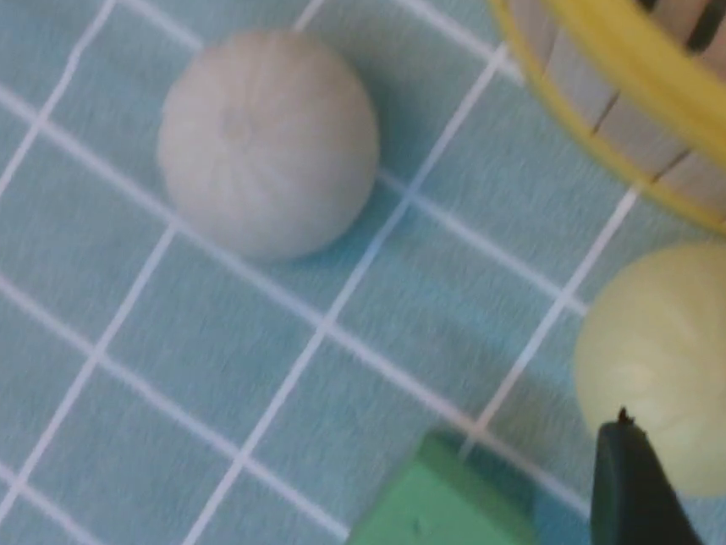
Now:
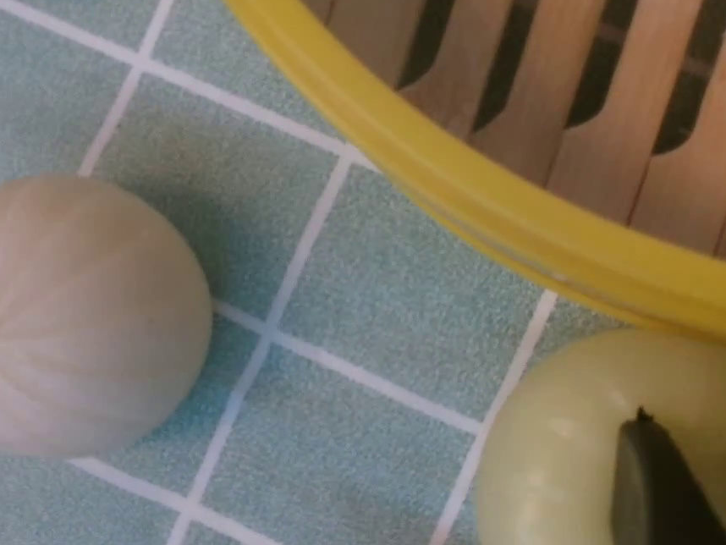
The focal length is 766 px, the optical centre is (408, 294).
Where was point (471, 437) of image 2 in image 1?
[553, 298]
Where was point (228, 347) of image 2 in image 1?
[378, 202]
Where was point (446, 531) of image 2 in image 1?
[521, 369]
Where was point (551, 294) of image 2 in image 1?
[632, 196]
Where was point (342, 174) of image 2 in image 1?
[487, 78]
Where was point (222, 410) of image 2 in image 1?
[364, 249]
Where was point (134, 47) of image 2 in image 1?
out of view
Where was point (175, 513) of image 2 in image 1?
[314, 327]
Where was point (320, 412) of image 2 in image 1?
[442, 260]
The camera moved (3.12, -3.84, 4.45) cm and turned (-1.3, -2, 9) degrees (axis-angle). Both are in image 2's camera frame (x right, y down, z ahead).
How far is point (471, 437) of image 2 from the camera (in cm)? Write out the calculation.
Match in image 1: (553, 298)
Lens distortion: small
Without the rotation = (553, 298) rotated by (1.3, 2, -9) degrees = (578, 256)
Parallax in y = 256 - 437 = -181 px
Pixels from centre = 256 - 294 = -38 px
Depth = (focal length * move down - pixels from centre * move ahead) / parallax = (766 * (-3.84) - (-38) * 4.45) / (-181) = (-2941.44 - (-169.1)) / (-181) = -2772.34 / (-181) = 15.3 cm
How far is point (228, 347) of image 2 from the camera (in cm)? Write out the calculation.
Match in image 1: (378, 202)
Lens distortion: small
Without the rotation = (378, 202) rotated by (1.3, 2, -9) degrees = (389, 188)
Parallax in x = 389 - 228 = 161 px
Pixels from centre = 389 - 408 = -19 px
Depth = (focal length * move right - pixels from centre * move ahead) / parallax = (766 * 3.12 - (-19) * 4.45) / 161 = (2389.92 - (-84.55)) / 161 = 2474.47 / 161 = 15.4 cm
